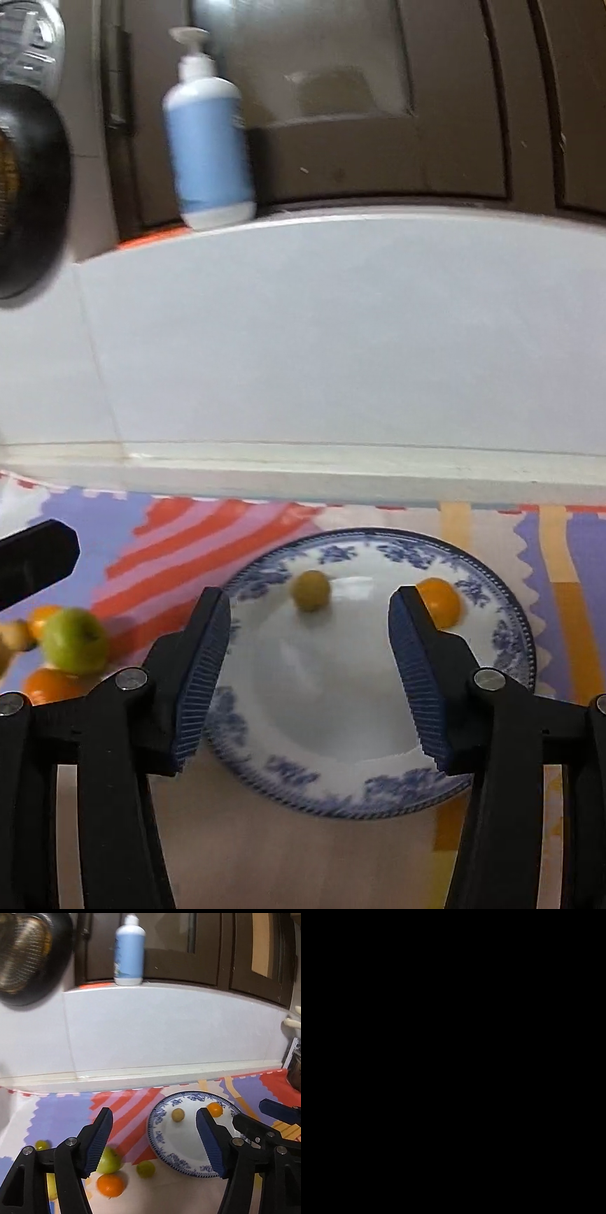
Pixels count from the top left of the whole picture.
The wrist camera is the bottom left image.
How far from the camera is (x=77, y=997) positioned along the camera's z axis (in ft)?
0.895

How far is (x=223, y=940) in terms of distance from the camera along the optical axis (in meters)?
0.306

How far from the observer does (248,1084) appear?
16.66 inches

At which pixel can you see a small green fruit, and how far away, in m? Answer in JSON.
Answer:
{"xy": [146, 1169], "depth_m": 0.205}

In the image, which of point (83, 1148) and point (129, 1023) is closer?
point (83, 1148)

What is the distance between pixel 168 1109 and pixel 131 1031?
18.5cm

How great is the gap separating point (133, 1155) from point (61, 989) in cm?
33.8

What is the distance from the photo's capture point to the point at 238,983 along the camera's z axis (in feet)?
1.237

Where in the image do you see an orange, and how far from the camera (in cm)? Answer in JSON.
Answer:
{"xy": [110, 1185], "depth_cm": 16.8}

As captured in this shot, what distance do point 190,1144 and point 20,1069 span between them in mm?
435

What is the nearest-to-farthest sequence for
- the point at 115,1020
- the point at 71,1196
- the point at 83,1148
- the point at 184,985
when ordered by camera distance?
the point at 71,1196, the point at 83,1148, the point at 115,1020, the point at 184,985

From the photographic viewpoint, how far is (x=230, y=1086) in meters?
0.418

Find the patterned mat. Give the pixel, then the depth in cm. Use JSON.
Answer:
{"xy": [64, 1113], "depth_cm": 31.3}

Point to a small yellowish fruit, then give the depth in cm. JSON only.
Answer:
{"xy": [178, 1115], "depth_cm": 30.9}

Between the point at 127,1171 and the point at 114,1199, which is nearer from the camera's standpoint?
the point at 114,1199

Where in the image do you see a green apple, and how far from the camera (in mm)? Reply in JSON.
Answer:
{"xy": [109, 1161], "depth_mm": 197}

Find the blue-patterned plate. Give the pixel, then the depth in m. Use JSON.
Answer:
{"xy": [156, 1137], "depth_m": 0.271}

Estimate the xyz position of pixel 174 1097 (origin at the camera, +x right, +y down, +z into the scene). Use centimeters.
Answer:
(5.4, 7.8, 36.6)

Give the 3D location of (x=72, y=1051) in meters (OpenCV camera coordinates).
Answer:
(-0.174, -0.028, 0.329)

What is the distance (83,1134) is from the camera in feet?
0.272

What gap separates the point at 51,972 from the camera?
213mm

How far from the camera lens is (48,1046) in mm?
308

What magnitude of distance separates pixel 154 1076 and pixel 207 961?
33.2 cm
